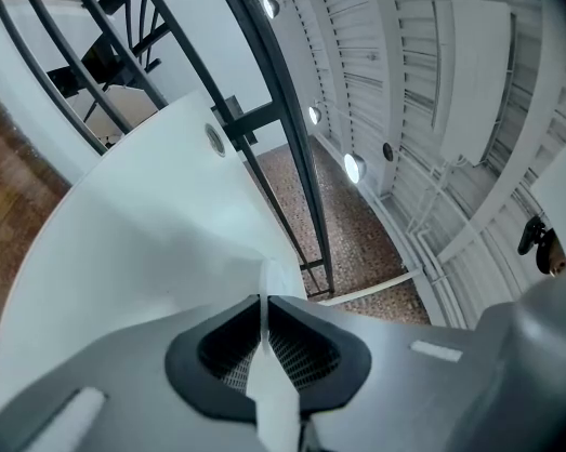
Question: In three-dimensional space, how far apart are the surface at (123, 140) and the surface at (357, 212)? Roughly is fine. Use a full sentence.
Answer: A straight line from the surface at (123, 140) to the surface at (357, 212) would be 399 centimeters long.

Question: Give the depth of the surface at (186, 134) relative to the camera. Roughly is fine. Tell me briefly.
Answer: The depth of the surface at (186, 134) is 17 centimeters.

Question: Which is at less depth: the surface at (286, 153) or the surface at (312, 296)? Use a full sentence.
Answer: Of the surface at (286, 153) and the surface at (312, 296), nearest the camera position is the surface at (312, 296).

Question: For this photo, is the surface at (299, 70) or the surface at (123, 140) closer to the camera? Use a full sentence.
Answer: Of the surface at (299, 70) and the surface at (123, 140), the one in front from the camera's view is the surface at (123, 140).

